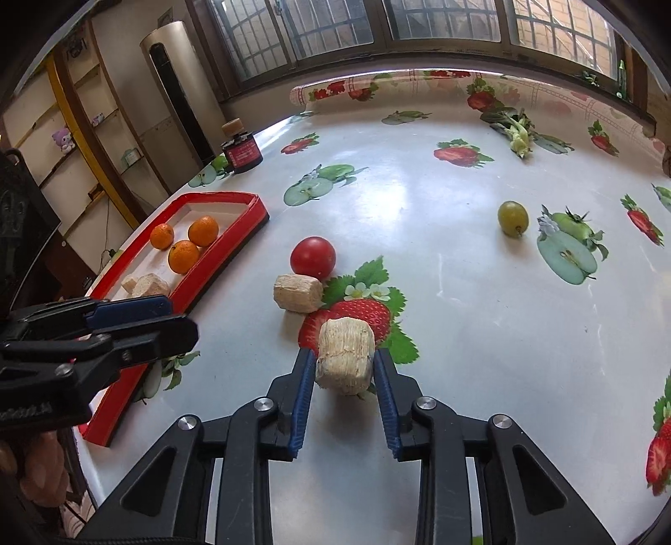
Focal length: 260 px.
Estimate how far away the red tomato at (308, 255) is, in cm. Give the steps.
Actual size: about 3.1 cm
Edges: (292, 251), (335, 262)
Size in the image = sqrt((335 - 292)^2 + (262 - 251)^2) = 44 px
Distance = focal length * actual size / size in the image = 260 * 3.1 / 44 = 18.3 cm
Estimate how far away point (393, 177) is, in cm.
25.1
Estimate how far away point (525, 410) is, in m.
0.099
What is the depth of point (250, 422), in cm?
6.7
